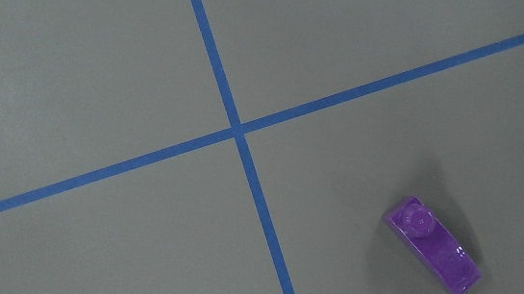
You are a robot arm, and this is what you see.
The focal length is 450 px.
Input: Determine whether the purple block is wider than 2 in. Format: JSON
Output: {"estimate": false}
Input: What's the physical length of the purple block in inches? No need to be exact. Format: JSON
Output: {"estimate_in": 4}
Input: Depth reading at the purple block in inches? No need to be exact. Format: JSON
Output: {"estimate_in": 14}
